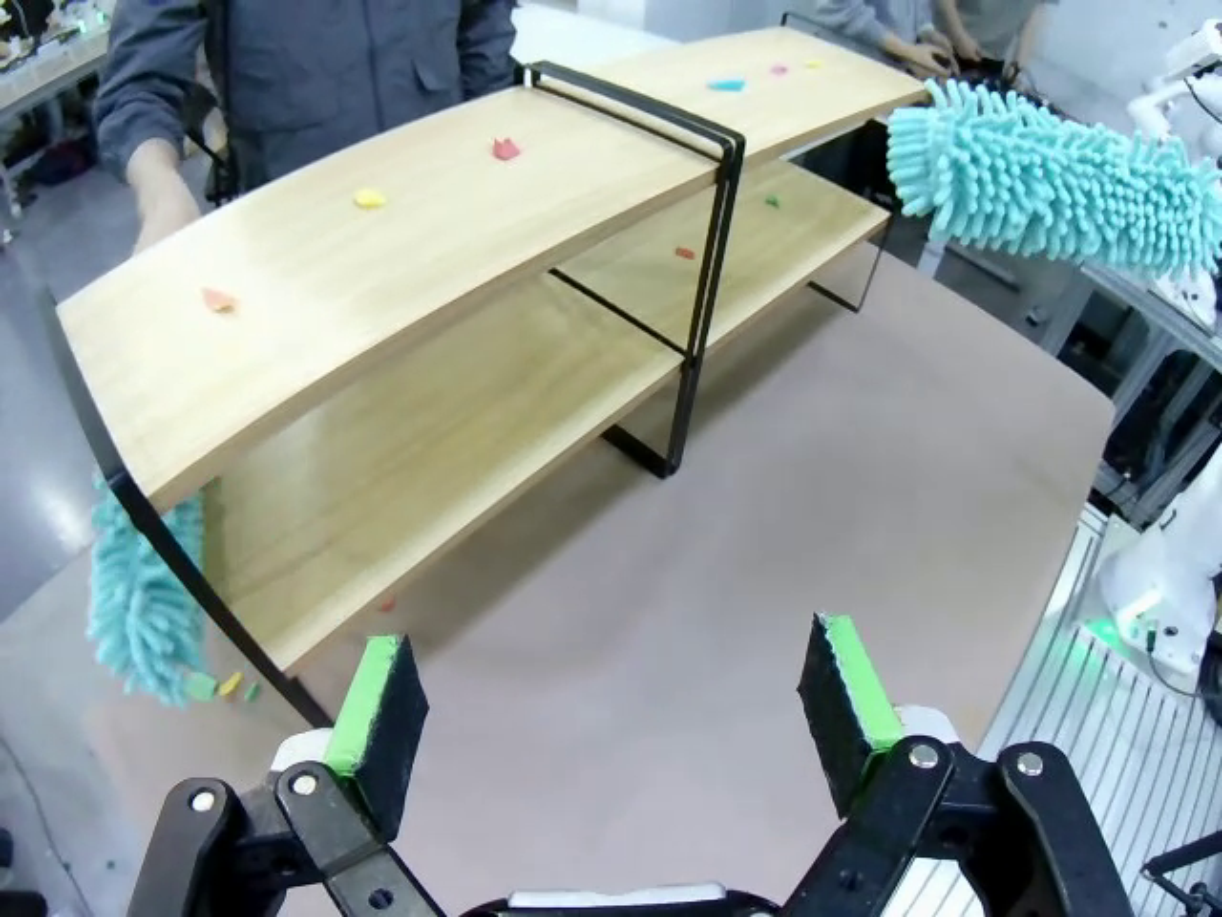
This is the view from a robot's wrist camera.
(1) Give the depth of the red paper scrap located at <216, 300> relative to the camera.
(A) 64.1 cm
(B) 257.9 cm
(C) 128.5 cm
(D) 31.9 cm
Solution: D
